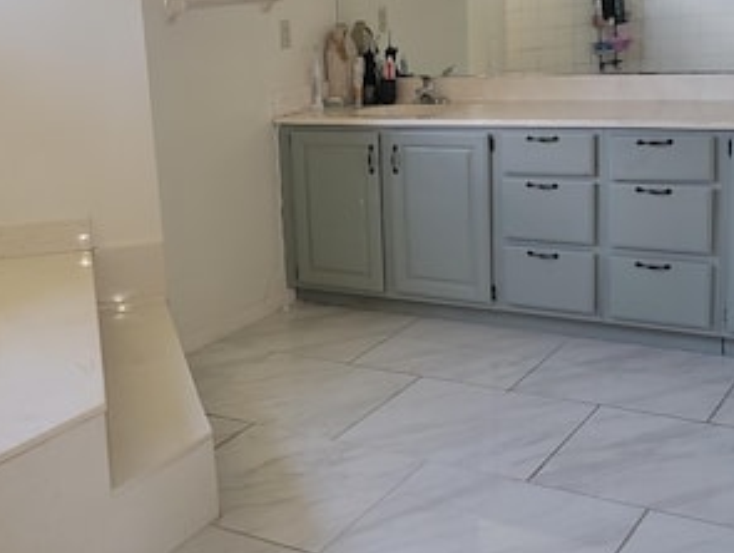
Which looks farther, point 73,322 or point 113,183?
point 113,183

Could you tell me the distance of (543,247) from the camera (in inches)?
152

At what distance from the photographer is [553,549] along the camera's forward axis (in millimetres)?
2500

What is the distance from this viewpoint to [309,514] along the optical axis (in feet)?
8.69

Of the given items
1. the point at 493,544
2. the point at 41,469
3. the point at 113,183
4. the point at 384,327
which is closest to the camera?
the point at 41,469

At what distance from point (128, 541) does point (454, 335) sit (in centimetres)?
194

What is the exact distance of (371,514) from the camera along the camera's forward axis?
2654 mm

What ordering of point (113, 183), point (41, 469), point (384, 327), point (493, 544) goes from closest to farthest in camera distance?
point (41, 469) → point (493, 544) → point (113, 183) → point (384, 327)

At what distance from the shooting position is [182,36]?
3621mm

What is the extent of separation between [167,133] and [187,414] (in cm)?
129

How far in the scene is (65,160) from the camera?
3.40 m

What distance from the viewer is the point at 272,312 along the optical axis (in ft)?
14.2

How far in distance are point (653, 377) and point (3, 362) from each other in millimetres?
2153

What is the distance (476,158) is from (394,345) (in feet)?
2.54

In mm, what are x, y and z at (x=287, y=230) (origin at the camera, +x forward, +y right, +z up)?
(4334, -348, 199)

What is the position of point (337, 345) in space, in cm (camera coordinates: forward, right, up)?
(393, -12, -26)

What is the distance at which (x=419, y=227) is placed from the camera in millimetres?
4065

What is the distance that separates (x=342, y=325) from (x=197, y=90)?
1128 millimetres

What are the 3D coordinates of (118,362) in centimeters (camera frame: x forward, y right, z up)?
(309, -78, -27)

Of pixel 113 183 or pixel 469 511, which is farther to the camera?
pixel 113 183

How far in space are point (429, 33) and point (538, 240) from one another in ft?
3.81

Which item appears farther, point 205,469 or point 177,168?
point 177,168

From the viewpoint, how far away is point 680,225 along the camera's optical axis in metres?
3.61
